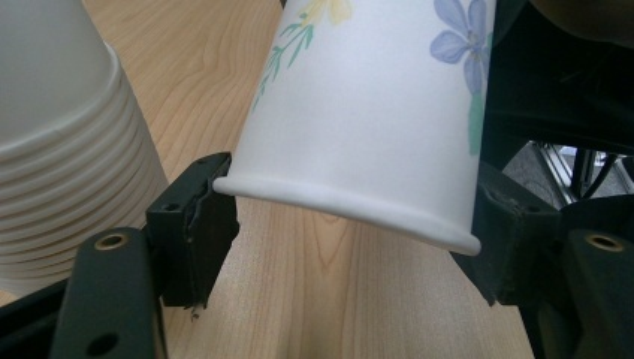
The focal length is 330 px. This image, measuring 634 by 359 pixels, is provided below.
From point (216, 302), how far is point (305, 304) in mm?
43

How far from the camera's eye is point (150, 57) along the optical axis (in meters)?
0.295

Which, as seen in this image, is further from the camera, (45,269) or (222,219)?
(45,269)

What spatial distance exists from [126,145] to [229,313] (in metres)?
0.088

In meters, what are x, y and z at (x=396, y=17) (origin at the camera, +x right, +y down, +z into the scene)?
(0.015, -0.031, 0.061)

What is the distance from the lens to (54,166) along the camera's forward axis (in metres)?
0.087

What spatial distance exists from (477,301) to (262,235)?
11.8cm

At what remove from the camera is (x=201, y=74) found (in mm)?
284

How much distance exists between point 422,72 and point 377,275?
131 mm

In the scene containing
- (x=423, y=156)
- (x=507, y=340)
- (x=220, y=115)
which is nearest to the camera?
(x=423, y=156)

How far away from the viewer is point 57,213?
94 millimetres

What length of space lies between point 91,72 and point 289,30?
63 mm

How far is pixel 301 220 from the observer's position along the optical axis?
0.621ft

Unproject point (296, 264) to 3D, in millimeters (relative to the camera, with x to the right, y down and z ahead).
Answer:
(-11, 44, 171)

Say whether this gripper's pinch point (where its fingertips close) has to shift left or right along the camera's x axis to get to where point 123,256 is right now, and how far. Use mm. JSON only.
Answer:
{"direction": "left", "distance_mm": 46}

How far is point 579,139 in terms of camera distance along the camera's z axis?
0.315 meters

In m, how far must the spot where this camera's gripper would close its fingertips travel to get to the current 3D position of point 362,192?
0.062

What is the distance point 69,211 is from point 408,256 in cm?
15.3

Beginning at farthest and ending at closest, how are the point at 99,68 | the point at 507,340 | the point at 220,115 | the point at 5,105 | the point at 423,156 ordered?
the point at 220,115 > the point at 507,340 > the point at 99,68 > the point at 5,105 > the point at 423,156

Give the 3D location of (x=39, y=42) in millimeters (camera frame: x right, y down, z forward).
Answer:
(-66, -33, 77)

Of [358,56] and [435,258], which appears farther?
[435,258]

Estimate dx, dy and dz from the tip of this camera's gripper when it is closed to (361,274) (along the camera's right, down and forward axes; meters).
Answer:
(0.013, 0.047, 0.058)

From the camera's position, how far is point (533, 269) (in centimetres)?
6.7

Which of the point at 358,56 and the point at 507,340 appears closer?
the point at 358,56

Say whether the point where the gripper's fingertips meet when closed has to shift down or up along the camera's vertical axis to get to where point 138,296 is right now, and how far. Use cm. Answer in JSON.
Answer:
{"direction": "down", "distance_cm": 1.7}

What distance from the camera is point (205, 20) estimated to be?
0.356 metres

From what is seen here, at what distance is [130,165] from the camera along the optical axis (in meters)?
0.112
